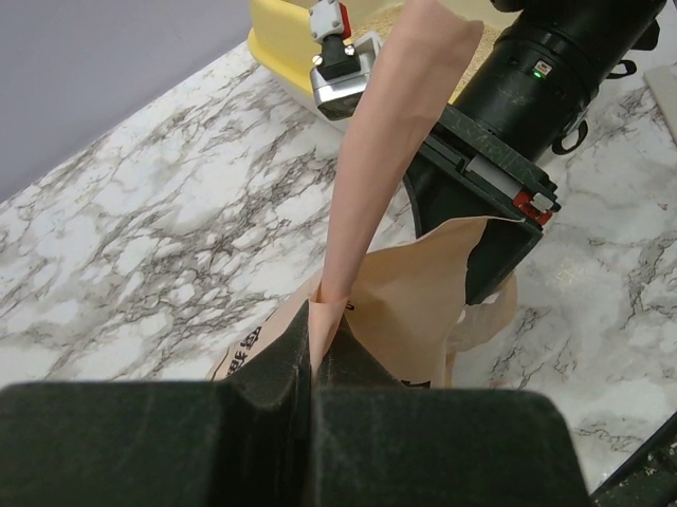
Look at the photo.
[INFO] depth reading for the spot at pixel 508,81 (cm): 20.4
[INFO] the spot at pixel 187,102 z distance from camera (cm): 61.0
[INFO] 3D distance between the spot at pixel 198,208 and the spot at pixel 380,292 (cm): 40.5
[INFO] nearest pick (the spot at pixel 198,208, the spot at pixel 655,242): spot at pixel 655,242
[INFO] depth reading for the spot at pixel 604,467 (cm): 28.7
[INFO] the spot at pixel 363,236 distance from lens (cm): 9.7
[INFO] depth of the spot at pixel 380,292 (cm): 14.8
[INFO] Euclidean distance the spot at pixel 187,102 to the spot at pixel 655,242 (cm): 60.1
